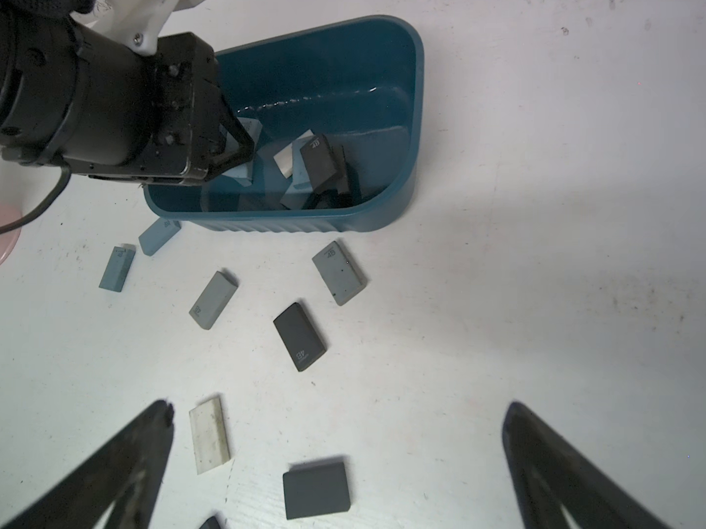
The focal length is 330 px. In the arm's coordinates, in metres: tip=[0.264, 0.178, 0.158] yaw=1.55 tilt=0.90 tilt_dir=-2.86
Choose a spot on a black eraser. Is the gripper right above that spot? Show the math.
Black eraser: at (303, 343)
Where the gripper would land: (410, 395)
Error right in the picture ~ -0.078 m
Error up in the picture ~ 0.033 m
Picture right, in the arm's axes = (cos(yaw), sin(yaw)) = (cos(1.55), sin(1.55)) = (0.021, 1.000)
Picture up, in the arm's axes = (-sin(yaw), cos(yaw)) = (-1.000, 0.021)
Move = error right * picture right + error up * picture up = -0.078 * (0.021, 1.000) + 0.033 * (-1.000, 0.021) = (-0.035, -0.077) m
New position = tip + move = (0.264, 0.178) + (-0.035, -0.077) = (0.229, 0.101) m
Distance to move = sqrt((-0.035)**2 + (-0.077)**2) = 0.085 m
Lined up (within 0.02 m)? 0.085 >= 0.02, so no
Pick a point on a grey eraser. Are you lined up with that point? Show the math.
Grey eraser: at (218, 292)
Where the gripper would land: (410, 395)
Error right in the picture ~ -0.167 m
Error up in the picture ~ 0.077 m
Picture right, in the arm's axes = (cos(yaw), sin(yaw)) = (cos(1.55), sin(1.55)) = (0.021, 1.000)
Picture up, in the arm's axes = (-sin(yaw), cos(yaw)) = (-1.000, 0.021)
Move = error right * picture right + error up * picture up = -0.167 * (0.021, 1.000) + 0.077 * (-1.000, 0.021) = (-0.081, -0.165) m
New position = tip + move = (0.264, 0.178) + (-0.081, -0.165) = (0.183, 0.013) m
Distance to move = sqrt((-0.081)**2 + (-0.165)**2) = 0.184 m
Lined up (within 0.02 m)? 0.184 >= 0.02, so no
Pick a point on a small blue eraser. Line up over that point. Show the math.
Small blue eraser: at (123, 255)
Where the gripper would land: (410, 395)
Error right in the picture ~ -0.299 m
Error up in the picture ~ 0.123 m
Picture right, in the arm's axes = (cos(yaw), sin(yaw)) = (cos(1.55), sin(1.55)) = (0.021, 1.000)
Picture up, in the arm's axes = (-sin(yaw), cos(yaw)) = (-1.000, 0.021)
Move = error right * picture right + error up * picture up = -0.299 * (0.021, 1.000) + 0.123 * (-1.000, 0.021) = (-0.129, -0.296) m
New position = tip + move = (0.264, 0.178) + (-0.129, -0.296) = (0.135, -0.118) m
Distance to move = sqrt((-0.129)**2 + (-0.296)**2) = 0.323 m
Lined up before the move (within 0.02 m)? 0.323 >= 0.02, so no
